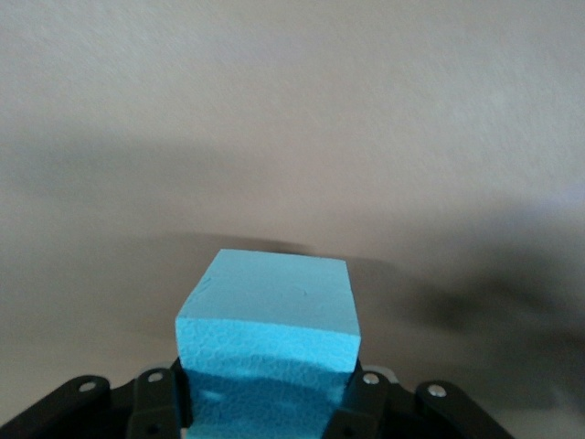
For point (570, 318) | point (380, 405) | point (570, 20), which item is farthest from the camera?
point (570, 318)

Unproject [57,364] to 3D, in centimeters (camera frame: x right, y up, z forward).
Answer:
(-15.7, -9.3, 23.2)

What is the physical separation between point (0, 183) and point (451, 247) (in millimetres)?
263

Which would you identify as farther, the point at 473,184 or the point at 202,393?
the point at 473,184

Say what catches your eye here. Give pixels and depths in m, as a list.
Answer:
- light blue block [268,351]: 0.115 m

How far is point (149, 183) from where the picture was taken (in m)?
0.201

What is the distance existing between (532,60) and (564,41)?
16 millimetres

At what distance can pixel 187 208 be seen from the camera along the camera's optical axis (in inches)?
8.01

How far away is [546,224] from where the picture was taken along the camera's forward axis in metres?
0.198

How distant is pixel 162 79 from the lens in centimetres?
18.7

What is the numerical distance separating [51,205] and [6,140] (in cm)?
4.2

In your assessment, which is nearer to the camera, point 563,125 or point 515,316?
point 563,125

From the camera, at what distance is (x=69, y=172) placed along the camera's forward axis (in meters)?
0.201

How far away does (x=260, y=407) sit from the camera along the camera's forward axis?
122mm

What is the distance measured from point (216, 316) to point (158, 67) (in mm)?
142

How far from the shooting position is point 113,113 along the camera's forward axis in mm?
193

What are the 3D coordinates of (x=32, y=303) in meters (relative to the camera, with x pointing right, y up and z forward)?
(-0.166, -0.050, 0.222)

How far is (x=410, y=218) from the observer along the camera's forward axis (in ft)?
0.655
